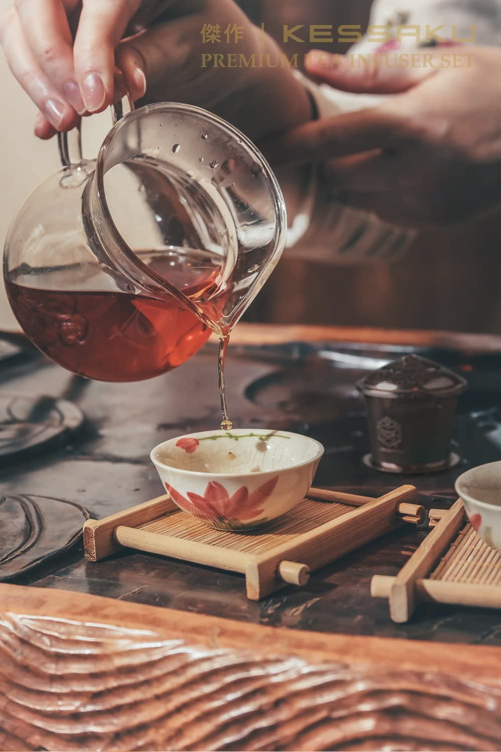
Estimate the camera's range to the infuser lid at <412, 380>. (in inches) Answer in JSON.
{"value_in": 21.1}
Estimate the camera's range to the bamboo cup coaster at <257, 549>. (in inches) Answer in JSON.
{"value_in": 16.8}
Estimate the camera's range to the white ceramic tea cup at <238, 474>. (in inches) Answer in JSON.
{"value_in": 17.1}
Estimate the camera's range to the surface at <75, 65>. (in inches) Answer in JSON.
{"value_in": 19.7}
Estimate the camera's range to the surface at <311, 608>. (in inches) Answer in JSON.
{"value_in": 15.6}
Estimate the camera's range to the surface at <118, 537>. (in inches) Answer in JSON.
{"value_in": 17.4}
